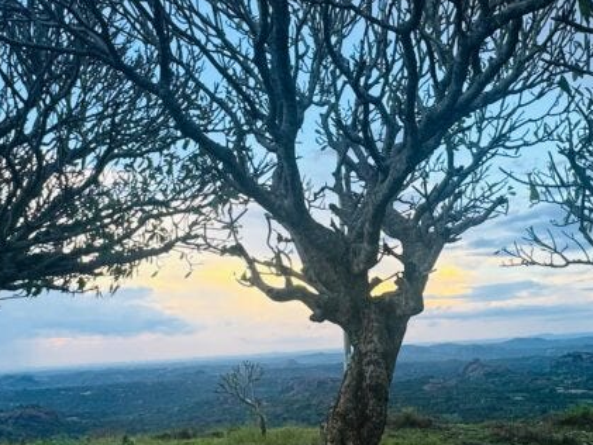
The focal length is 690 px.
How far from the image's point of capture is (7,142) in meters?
12.2

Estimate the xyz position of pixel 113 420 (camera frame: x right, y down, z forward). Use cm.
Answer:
(-1686, 1816, 6637)

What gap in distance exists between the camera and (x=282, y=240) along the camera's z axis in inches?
334

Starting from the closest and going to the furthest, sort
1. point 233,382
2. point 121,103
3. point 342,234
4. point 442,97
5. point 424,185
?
1. point 442,97
2. point 342,234
3. point 424,185
4. point 121,103
5. point 233,382

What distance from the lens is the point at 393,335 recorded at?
25.1 feet

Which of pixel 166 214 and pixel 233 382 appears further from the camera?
pixel 233 382

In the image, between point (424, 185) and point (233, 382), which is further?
point (233, 382)

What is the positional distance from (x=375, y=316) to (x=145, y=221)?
7.68m

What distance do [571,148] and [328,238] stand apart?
364 centimetres

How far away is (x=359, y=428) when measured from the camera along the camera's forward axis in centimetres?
708

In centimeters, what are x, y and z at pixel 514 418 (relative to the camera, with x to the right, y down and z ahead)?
(1271, 1124, 4015)

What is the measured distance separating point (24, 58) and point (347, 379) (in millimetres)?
8011

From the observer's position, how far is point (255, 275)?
8362 millimetres

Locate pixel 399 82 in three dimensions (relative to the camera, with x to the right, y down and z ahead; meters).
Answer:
(1.33, -1.82, 8.69)

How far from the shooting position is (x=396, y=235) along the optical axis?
9.15m

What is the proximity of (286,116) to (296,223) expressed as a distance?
1.15 metres

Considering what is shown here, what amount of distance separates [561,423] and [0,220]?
27.3 m

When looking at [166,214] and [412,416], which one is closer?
[166,214]

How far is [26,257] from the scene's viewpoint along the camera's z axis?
44.2 feet

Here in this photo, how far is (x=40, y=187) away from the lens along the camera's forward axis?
41.0 ft

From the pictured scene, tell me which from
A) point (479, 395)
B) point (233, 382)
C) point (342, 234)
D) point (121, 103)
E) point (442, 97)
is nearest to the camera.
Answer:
point (442, 97)

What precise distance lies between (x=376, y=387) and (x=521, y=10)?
3.95 m

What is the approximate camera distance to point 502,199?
36.7 feet
